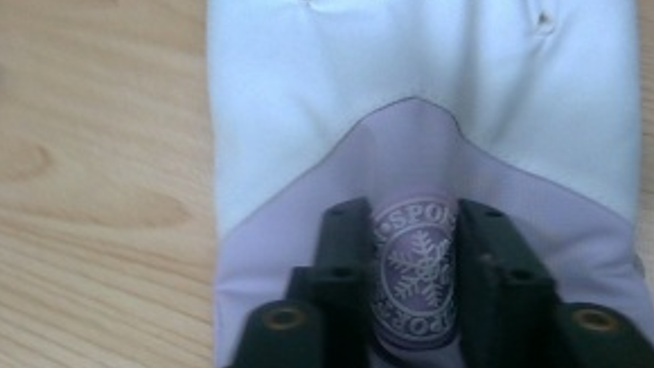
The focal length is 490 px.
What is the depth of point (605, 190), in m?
0.103
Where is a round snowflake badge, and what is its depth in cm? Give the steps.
Position in the image: (413, 308)
Edges: (413, 199), (413, 348)
Apparent span = 348 - 199 = 149 px
Actual span: about 2.7 cm
Distance = focal length * actual span / apparent span = 490 * 2.7 / 149 = 8.9 cm
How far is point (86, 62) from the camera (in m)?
0.163
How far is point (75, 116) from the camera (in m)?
0.155
